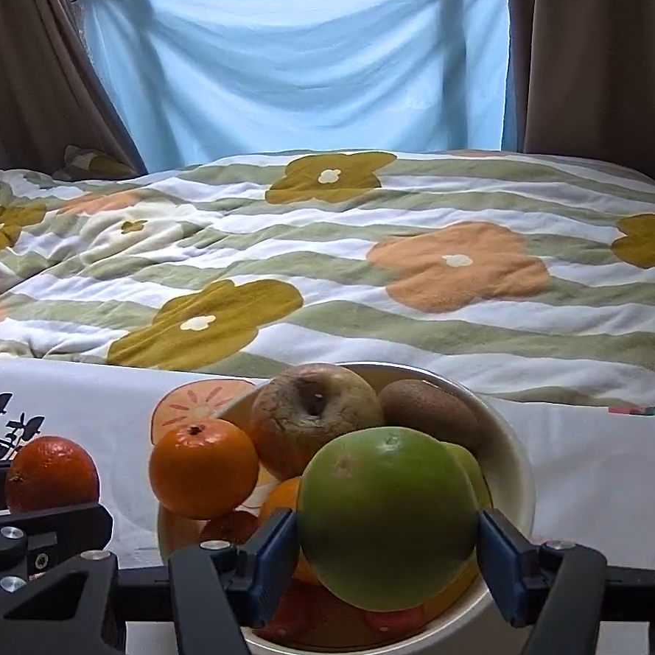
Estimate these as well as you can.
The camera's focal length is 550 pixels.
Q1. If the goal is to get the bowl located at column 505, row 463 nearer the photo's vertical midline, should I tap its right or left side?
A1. Right.

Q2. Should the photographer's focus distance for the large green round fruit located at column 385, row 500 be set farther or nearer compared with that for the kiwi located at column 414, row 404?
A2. Nearer.

